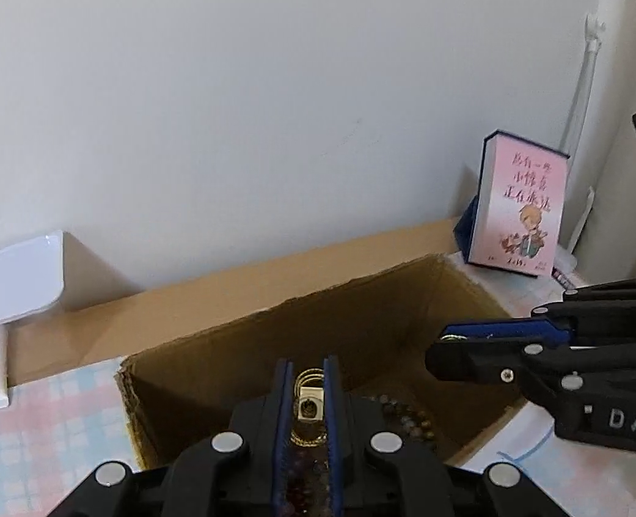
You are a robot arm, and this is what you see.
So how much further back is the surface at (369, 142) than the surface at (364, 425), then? 30.4 centimetres
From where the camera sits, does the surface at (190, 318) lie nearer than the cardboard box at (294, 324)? No
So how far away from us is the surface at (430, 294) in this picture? 21.8 centimetres
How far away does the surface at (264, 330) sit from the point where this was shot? 16.4 centimetres
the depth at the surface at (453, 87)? 39.9 centimetres
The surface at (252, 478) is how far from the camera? 6.6 centimetres
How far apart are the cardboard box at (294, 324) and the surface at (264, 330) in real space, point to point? 1.5 centimetres
